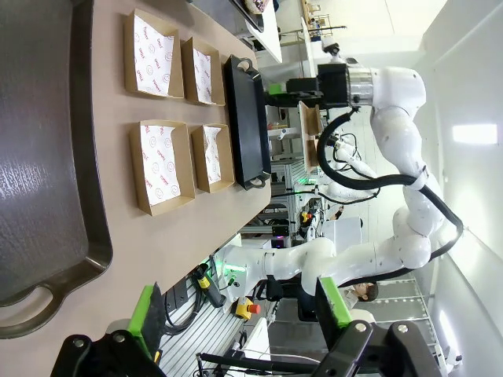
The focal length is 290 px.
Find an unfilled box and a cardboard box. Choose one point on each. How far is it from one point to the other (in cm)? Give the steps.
Unfilled box: pixel (159, 141), depth: about 47.5 cm
Cardboard box: pixel (165, 27), depth: about 46.4 cm
Difference in the image plane: about 22.5 cm
Depth difference = 47.5 - 46.4 = 1.1 cm
Straight-line distance = sqrt(difference in the image plane^2 + depth difference^2) = sqrt(22.5^2 + 1.1^2) = 22.5 cm
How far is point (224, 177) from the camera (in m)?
0.723
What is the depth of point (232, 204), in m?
0.782
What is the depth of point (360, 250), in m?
0.851
